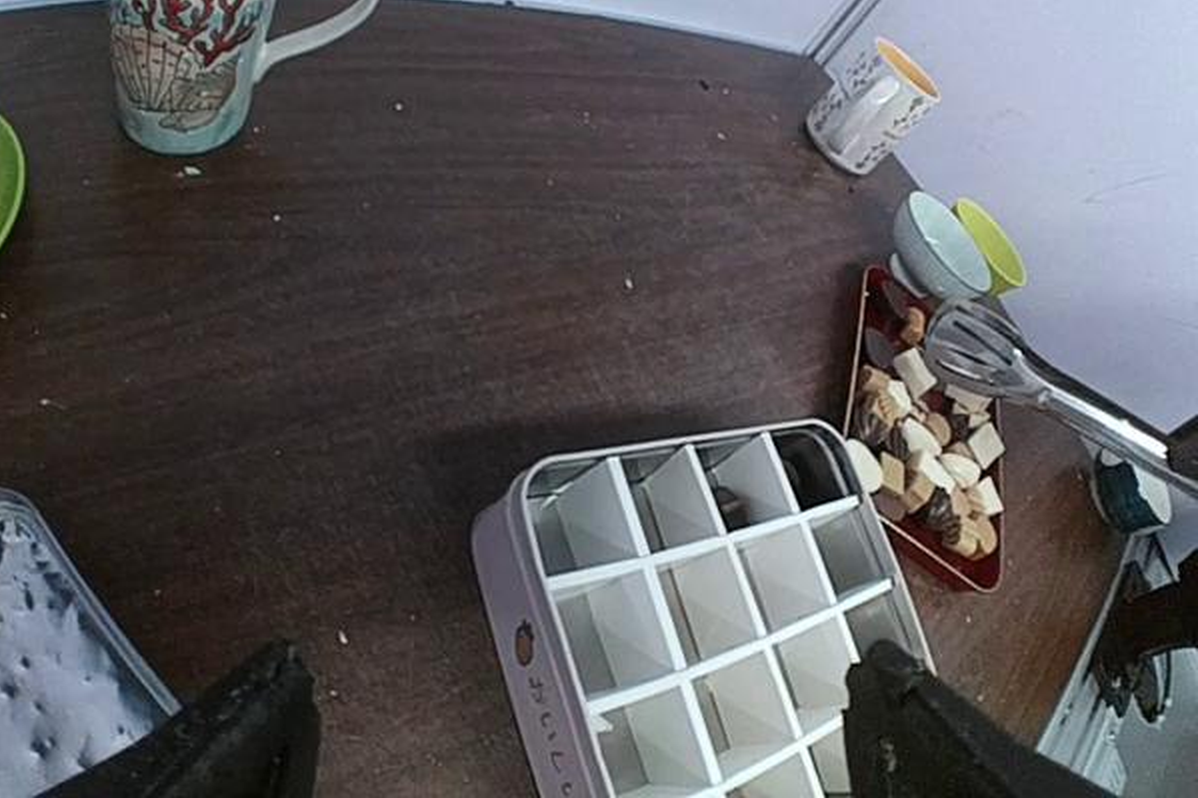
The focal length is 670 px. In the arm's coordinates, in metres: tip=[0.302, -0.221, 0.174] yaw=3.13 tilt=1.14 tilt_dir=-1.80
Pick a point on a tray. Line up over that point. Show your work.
Tray: at (675, 649)
Where the gripper would land: (390, 734)
Offset right in the image: about 0.091 m
Offset up in the image: about 0.035 m
Image right, in the arm's axes = (cos(yaw), sin(yaw)) = (cos(3.13), sin(3.13)) = (-1.000, 0.012)
Image up, in the arm's axes = (-sin(yaw), cos(yaw)) = (-0.012, -1.000)
Move = offset right * image right + offset up * image up = 0.091 * (-1.000, 0.012) + 0.035 * (-0.012, -1.000) = (-0.091, -0.034) m
Goal = tip + move = (0.302, -0.221) + (-0.091, -0.034) = (0.211, -0.255) m
Length of the move = sqrt((-0.091)^2 + (-0.034)^2) = 0.097 m
Lined up before the move (within 0.02 m)? 0.097 >= 0.02, so no
